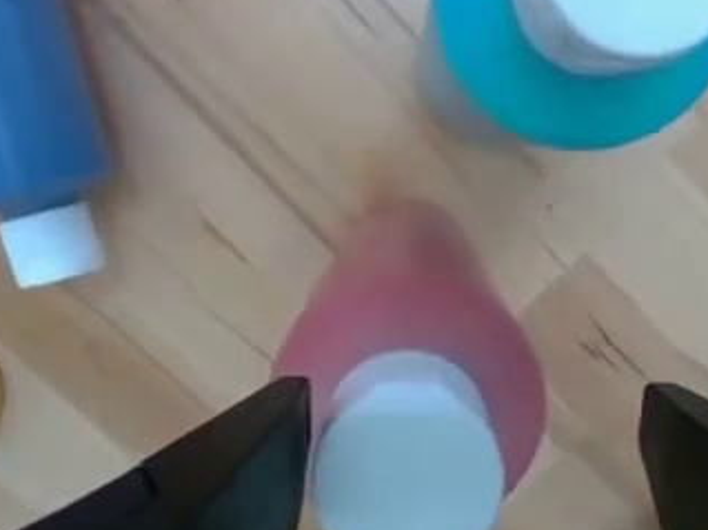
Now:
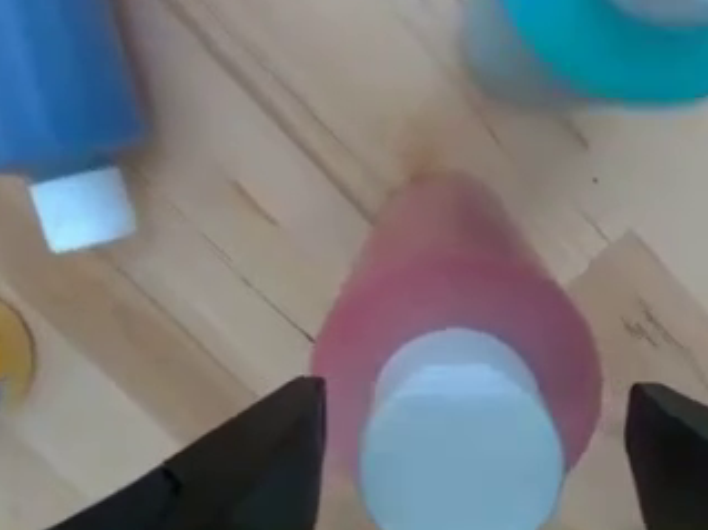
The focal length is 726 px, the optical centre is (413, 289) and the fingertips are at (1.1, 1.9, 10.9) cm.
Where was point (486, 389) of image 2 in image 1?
[435, 408]
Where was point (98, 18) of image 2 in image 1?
[64, 61]
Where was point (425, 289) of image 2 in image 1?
[383, 311]
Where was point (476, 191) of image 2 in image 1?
[435, 219]
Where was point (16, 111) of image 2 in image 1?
out of view
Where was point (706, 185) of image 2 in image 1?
[656, 209]
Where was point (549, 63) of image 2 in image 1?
[487, 108]
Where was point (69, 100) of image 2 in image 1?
[37, 140]
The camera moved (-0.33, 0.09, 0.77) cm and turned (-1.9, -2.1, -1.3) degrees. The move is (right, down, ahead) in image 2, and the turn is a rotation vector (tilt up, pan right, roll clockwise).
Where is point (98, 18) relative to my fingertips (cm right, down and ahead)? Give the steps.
Match in image 1: (64, 61)
Lens distortion: small
With the camera's turn undone = (64, 61) rotated by (1.9, 2.1, 1.3) degrees = (98, 31)
Disparity in y = 31 - 18 = 13 px
Pixels from centre = 31 - 289 = -258 px
Depth = (focal length * move down - pixels from centre * move ahead) / disparity = (726 * 0.09 - (-258) * 0.77) / 13 = (65.34 - (-198.66)) / 13 = 264 / 13 = 20.3 cm
Right of the camera ~ -8.9 cm
Down from the camera ~ -7.7 cm
Offset = (right, down, depth) - fingertips = (-8.9, -7.7, 20.3) - (1.1, 1.9, 10.9) = (-10.0, -9.6, 9.4) cm
Between the fingers? no
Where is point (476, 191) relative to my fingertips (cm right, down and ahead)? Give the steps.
Match in image 1: (435, 219)
Lens distortion: small
With the camera's turn undone = (435, 219) rotated by (1.9, 2.1, 1.3) degrees = (464, 195)
Disparity in x = 464 - 476 = -12 px
Pixels from centre = 464 - 413 = 51 px
Depth = (focal length * move right - pixels from centre * move ahead) / disparity = (726 * (-0.33) - 51 * 0.77) / (-12) = (-239.58 - 39.27) / (-12) = -278.85 / (-12) = 23.2 cm
Right of the camera = (x - centre x) * depth / focal length = (476 - 413) * 23.2 / 726 = 2.0 cm
Down from the camera = (y - centre y) * depth / focal length = (191 - 289) * 23.2 / 726 = -3.1 cm
Offset = (right, down, depth) - fingertips = (2.0, -3.1, 23.2) - (1.1, 1.9, 10.9) = (0.9, -5.0, 12.3) cm
Between the fingers? no
